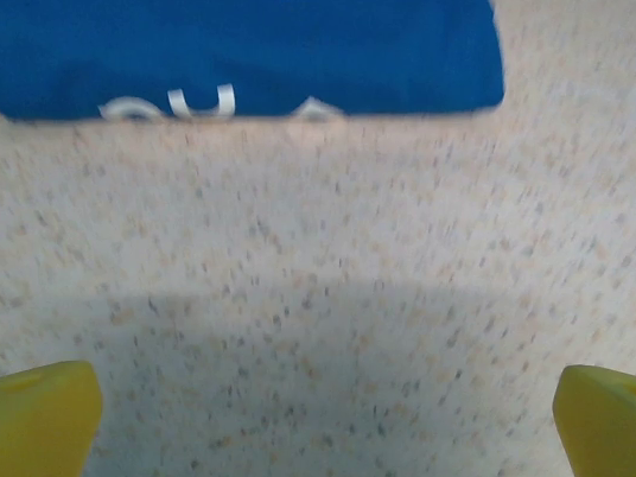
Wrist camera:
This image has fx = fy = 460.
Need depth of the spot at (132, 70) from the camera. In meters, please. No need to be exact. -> The camera sees the spot at (132, 70) at a depth of 0.19 metres.
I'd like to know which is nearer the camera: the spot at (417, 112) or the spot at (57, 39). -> Comparing the spot at (417, 112) with the spot at (57, 39), the nearer to the camera is the spot at (57, 39).
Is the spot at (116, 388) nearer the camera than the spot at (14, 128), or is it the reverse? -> For the spot at (116, 388) versus the spot at (14, 128), closer to the camera is the spot at (116, 388).
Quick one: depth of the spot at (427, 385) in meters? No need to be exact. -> The range from the camera to the spot at (427, 385) is 0.16 metres.
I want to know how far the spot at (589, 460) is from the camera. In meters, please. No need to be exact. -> The depth of the spot at (589, 460) is 0.08 metres.
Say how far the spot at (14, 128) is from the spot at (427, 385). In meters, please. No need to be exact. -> Taking depth into account, the spot at (14, 128) and the spot at (427, 385) are 0.21 metres apart.
